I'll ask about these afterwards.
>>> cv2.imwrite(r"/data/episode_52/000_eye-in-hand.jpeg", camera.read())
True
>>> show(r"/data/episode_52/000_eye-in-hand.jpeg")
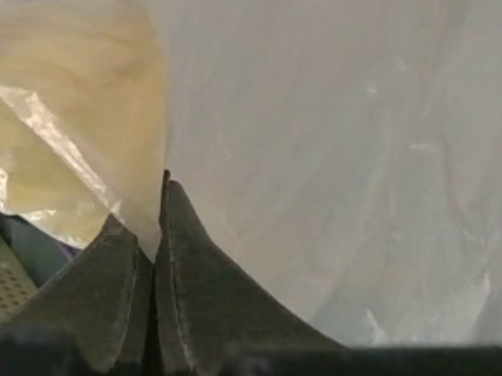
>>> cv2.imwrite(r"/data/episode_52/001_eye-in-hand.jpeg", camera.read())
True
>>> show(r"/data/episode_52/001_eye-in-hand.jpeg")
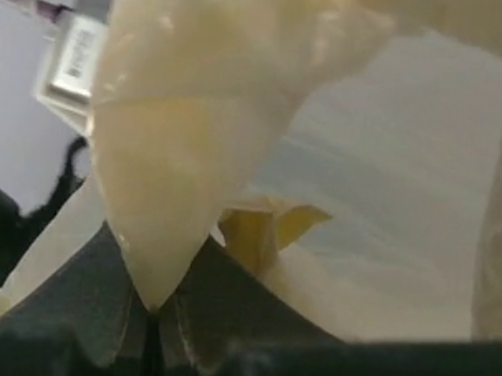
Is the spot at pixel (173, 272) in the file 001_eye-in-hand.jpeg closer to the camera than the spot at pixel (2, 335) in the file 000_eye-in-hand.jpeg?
No.
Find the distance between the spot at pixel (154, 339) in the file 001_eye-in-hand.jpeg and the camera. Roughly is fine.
78 millimeters.
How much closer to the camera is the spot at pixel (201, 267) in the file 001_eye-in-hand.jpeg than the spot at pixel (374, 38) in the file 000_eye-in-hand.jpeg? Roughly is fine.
217 millimeters.
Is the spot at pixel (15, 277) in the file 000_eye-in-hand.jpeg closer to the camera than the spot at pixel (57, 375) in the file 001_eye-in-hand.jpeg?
No.
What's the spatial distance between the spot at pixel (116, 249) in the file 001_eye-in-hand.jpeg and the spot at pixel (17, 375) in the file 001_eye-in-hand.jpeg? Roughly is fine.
71 millimeters.
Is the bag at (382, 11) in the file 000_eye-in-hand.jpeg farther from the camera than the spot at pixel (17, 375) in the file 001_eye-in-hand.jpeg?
Yes.
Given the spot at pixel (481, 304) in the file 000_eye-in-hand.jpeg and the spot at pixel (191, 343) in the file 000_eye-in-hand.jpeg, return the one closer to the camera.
The spot at pixel (191, 343) in the file 000_eye-in-hand.jpeg.
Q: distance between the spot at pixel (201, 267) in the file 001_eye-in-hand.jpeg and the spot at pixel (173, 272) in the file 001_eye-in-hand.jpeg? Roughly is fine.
4 millimeters.
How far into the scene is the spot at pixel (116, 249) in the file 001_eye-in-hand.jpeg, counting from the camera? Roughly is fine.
102 millimeters.
